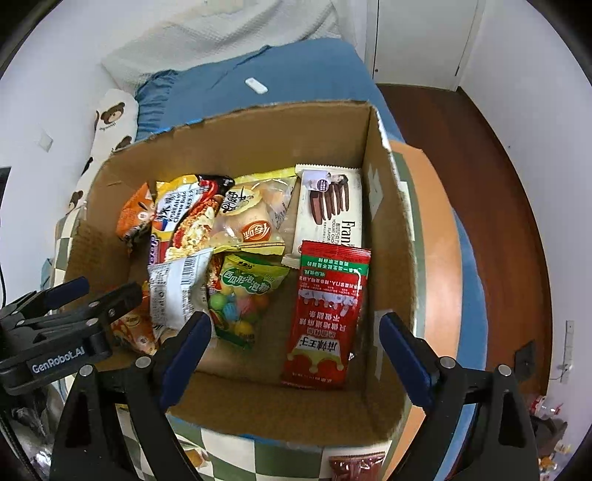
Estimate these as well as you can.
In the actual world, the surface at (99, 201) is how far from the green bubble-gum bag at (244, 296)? Around 231 mm
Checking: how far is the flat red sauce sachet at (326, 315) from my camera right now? Around 178 mm
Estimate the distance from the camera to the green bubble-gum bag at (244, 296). Around 199 mm
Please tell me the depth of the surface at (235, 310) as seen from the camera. Around 196 mm
